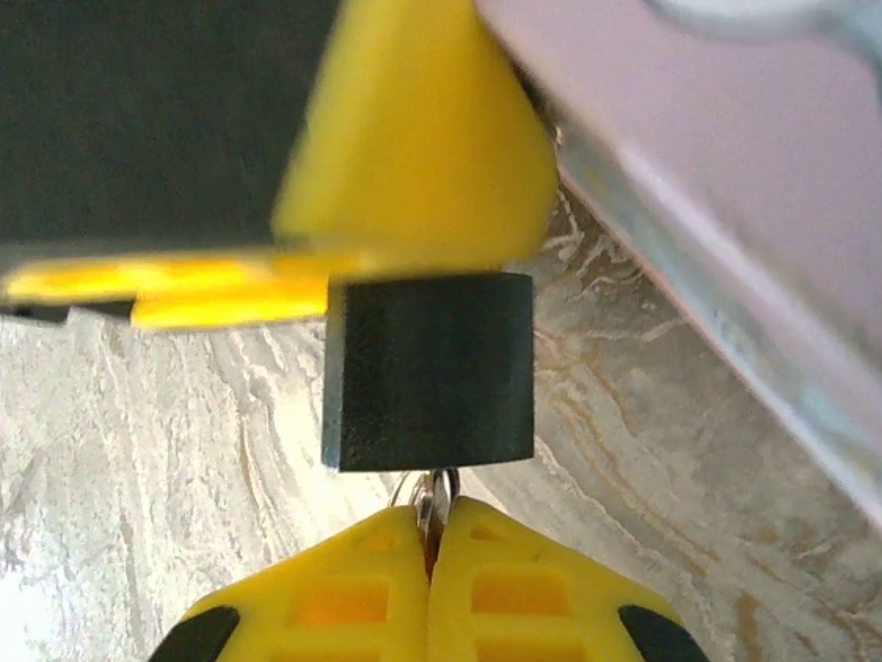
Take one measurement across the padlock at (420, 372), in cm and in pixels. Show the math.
Physical size ≈ 2.9 cm
Endpoints: (325, 372), (532, 372)
Size in the image = 532 - 325 = 207 px
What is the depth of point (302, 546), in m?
0.159
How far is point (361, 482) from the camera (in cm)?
15.4
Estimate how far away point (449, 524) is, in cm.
8.2
